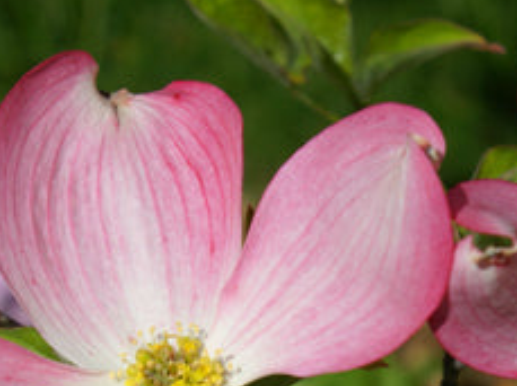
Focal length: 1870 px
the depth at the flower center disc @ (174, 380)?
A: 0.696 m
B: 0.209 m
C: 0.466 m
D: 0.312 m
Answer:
B
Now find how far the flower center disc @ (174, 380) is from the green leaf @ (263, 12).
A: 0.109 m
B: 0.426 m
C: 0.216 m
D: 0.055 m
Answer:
D
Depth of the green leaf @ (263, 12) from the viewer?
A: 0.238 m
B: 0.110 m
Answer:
A
